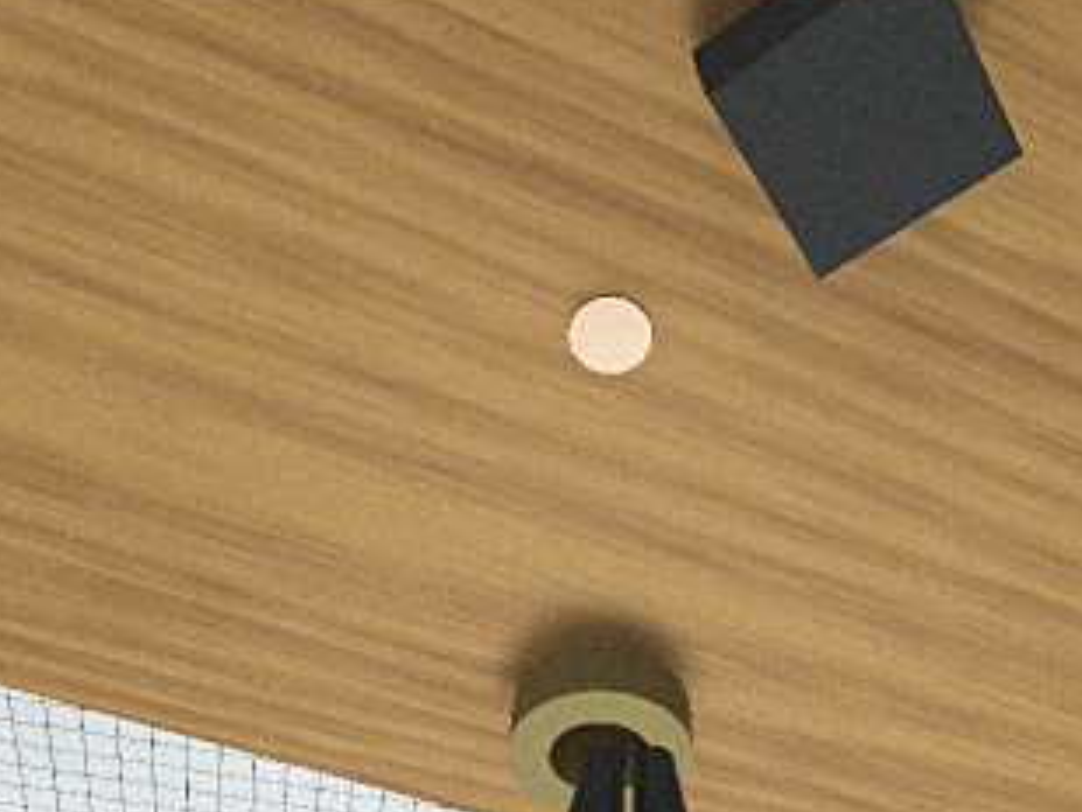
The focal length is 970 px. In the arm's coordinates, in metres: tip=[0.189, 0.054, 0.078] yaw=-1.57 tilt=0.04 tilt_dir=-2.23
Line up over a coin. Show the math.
Coin: at (611, 334)
Where the gripper would land: (625, 282)
Gap right in the image ≈ -0.003 m
Gap up in the image ≈ -0.012 m
Image right, in the arm's axes = (cos(yaw), sin(yaw)) = (cos(-1.57), sin(-1.57)) = (0.001, -1.000)
Image up, in the arm's axes = (-sin(yaw), cos(yaw)) = (1.000, 0.001)
Move = gap right * image right + gap up * image up = -0.003 * (0.001, -1.000) + (-0.012) * (1.000, 0.001) = (-0.012, 0.003) m
Goal = tip + move = (0.189, 0.054) + (-0.012, 0.003) = (0.177, 0.057) m
Length of the move = sqrt((-0.012)^2 + 0.003^2) = 0.012 m
Lined up already (within 0.02 m)? 0.012 < 0.02, so yes
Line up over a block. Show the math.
Block: at (856, 96)
Where the gripper would land: (625, 282)
Gap right in the image ≈ 0.040 m
Gap up in the image ≈ 0.052 m
Image right, in the arm's axes = (cos(yaw), sin(yaw)) = (cos(-1.57), sin(-1.57)) = (0.001, -1.000)
Image up, in the arm's axes = (-sin(yaw), cos(yaw)) = (1.000, 0.001)
Move = gap right * image right + gap up * image up = 0.040 * (0.001, -1.000) + 0.052 * (1.000, 0.001) = (0.052, -0.040) m
Goal = tip + move = (0.189, 0.054) + (0.052, -0.040) = (0.241, 0.014) m
Length of the move = sqrt(0.052^2 + (-0.040)^2) = 0.066 m
Lined up already (within 0.02 m)? 0.066 >= 0.02, so no
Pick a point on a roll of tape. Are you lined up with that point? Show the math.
Roll of tape: at (583, 698)
Where the gripper would land: (625, 282)
Gap right in the image ≈ -0.010 m
Gap up in the image ≈ -0.120 m
Image right, in the arm's axes = (cos(yaw), sin(yaw)) = (cos(-1.57), sin(-1.57)) = (0.001, -1.000)
Image up, in the arm's axes = (-sin(yaw), cos(yaw)) = (1.000, 0.001)
Move = gap right * image right + gap up * image up = -0.010 * (0.001, -1.000) + (-0.120) * (1.000, 0.001) = (-0.120, 0.010) m
Goal = tip + move = (0.189, 0.054) + (-0.120, 0.010) = (0.069, 0.064) m
Length of the move = sqrt((-0.120)^2 + 0.010^2) = 0.120 m
Lined up (within 0.02 m)? 0.120 >= 0.02, so no
